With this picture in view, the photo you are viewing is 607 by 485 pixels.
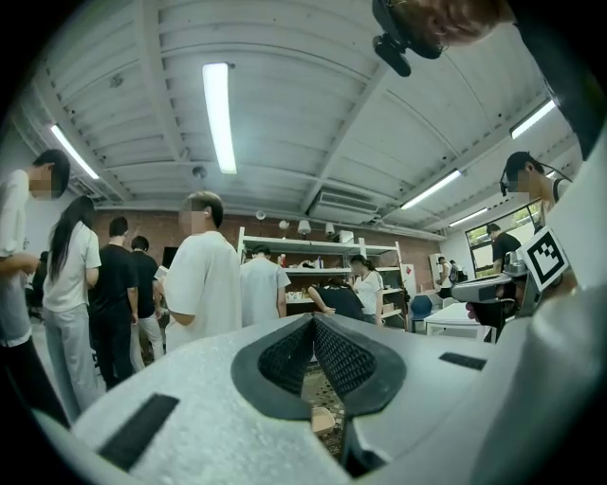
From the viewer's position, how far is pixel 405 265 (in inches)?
101.13

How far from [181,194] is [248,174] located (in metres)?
1.46

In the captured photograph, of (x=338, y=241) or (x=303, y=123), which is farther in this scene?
(x=338, y=241)

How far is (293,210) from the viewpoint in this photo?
290.9cm

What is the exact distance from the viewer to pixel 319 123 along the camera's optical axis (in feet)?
4.12

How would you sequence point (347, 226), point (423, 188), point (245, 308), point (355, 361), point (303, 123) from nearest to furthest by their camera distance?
1. point (355, 361)
2. point (245, 308)
3. point (303, 123)
4. point (423, 188)
5. point (347, 226)

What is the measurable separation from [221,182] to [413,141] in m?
2.85

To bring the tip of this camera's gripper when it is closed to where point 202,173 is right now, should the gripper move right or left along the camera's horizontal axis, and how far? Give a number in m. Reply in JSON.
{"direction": "left", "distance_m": 1.195}

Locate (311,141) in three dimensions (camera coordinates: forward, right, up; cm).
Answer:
(148.5, 7.5, 120.5)

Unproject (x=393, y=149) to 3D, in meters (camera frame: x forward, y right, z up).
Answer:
(1.490, 1.143, 1.225)

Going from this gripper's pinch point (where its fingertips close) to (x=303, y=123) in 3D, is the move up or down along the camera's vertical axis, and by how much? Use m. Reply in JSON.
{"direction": "up", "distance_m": 1.322}

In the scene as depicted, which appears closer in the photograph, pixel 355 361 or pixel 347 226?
pixel 355 361

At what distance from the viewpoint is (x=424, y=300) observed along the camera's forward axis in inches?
84.17

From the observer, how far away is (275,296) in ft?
3.55

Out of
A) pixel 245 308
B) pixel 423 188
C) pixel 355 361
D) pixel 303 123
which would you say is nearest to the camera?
pixel 355 361

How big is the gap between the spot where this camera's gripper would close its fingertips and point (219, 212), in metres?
0.79

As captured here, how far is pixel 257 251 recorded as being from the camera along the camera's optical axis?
4.375 feet

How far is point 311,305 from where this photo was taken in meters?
2.22

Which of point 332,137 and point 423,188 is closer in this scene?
point 332,137

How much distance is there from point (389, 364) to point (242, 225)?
2.64 metres

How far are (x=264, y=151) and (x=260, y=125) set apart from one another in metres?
0.36

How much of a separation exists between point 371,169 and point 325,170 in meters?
0.74

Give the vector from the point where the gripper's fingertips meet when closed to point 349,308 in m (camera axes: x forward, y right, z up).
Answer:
(1.086, 0.392, -0.541)

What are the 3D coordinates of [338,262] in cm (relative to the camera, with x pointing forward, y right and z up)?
(272.1, 63.9, -39.0)

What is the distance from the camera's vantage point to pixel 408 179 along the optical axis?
2020mm

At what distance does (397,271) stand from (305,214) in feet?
6.84

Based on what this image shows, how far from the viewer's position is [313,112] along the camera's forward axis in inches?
44.45
